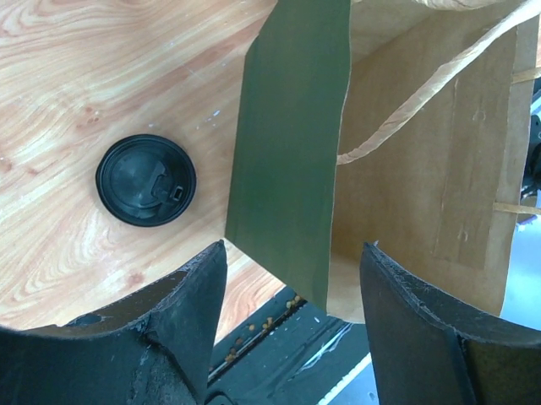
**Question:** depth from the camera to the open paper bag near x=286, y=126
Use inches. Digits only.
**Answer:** 9.3

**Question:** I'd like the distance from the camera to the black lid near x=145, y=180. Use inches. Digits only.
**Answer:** 14.9

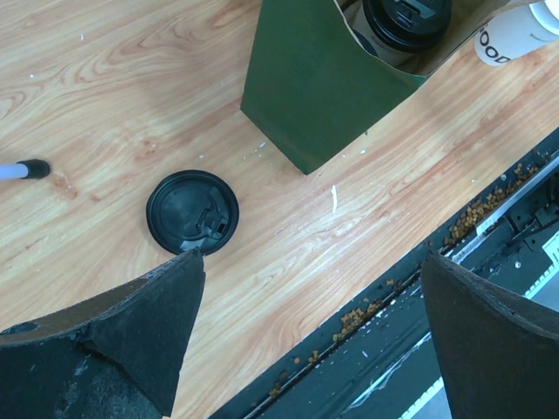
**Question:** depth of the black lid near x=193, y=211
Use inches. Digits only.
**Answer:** 16.1

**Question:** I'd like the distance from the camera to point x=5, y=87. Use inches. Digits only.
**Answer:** 15.9

